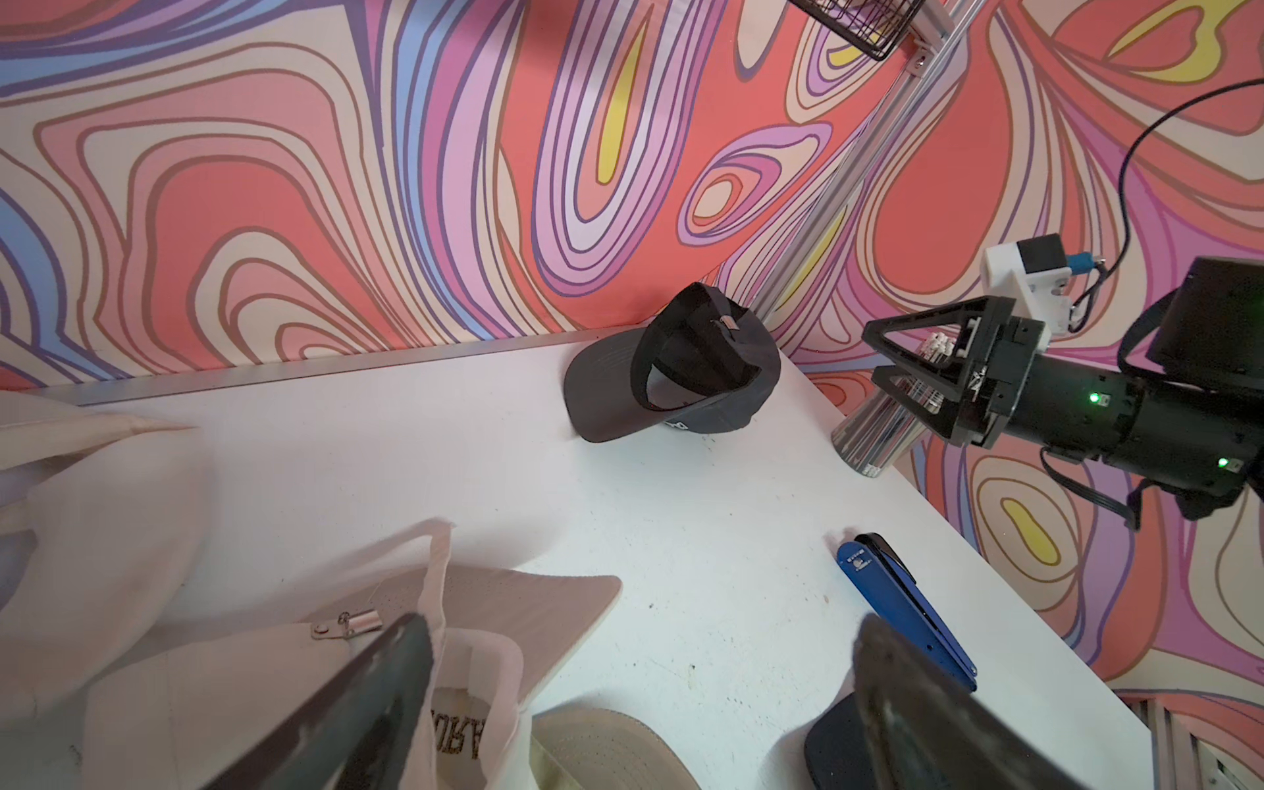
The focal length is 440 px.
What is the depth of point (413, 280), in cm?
42.8
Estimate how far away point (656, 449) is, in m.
0.498
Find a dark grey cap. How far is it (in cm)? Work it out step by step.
Location: (708, 349)
Endpoints: (582, 437), (764, 327)
Size in the image = sqrt((764 - 582)^2 + (437 - 327)^2) = 213 px
Real size ≈ 23.6 cm
Depth = focal length * real size / size in the image = 440 * 23.6 / 213 = 48.8 cm
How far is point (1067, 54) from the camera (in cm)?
53.8
